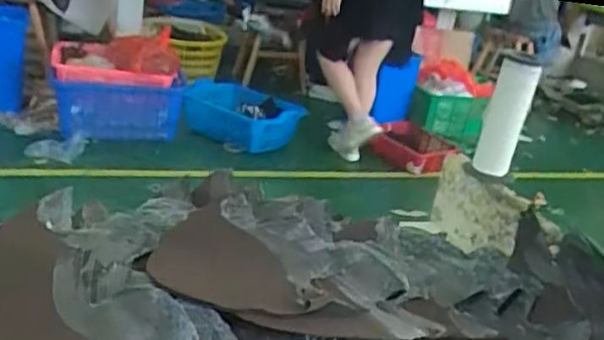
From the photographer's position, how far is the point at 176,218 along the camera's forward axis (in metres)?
0.617

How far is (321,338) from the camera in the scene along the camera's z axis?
0.484 meters

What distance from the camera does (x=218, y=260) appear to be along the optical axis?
55.8 cm

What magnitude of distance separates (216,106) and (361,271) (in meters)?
1.957

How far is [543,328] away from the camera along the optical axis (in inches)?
22.80

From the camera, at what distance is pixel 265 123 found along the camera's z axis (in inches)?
113.98

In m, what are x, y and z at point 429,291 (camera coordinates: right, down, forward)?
(0.122, 0.117, 0.605)

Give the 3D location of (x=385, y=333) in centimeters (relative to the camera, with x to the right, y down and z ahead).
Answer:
(6.7, 13.2, 51.0)

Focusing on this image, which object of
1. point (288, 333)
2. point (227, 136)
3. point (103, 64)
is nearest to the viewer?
point (288, 333)

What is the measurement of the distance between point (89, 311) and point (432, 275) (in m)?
0.329

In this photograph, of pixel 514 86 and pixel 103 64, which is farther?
pixel 103 64

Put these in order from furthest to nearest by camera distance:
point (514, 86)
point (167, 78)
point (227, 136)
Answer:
point (227, 136) → point (167, 78) → point (514, 86)

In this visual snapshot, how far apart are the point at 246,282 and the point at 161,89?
1957mm

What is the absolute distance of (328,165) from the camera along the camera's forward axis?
2.891 m

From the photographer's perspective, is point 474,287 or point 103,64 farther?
point 103,64

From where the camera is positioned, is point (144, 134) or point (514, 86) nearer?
point (514, 86)

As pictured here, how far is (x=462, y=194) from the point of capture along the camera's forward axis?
756mm

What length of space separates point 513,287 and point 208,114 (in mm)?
2004

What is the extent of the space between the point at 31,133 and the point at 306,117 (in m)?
1.173

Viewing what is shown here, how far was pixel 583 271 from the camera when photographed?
564mm

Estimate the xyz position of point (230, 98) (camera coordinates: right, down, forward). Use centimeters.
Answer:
(-29.2, -29.2, 257.8)

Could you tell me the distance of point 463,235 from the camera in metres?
0.748

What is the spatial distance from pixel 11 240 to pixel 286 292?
267mm
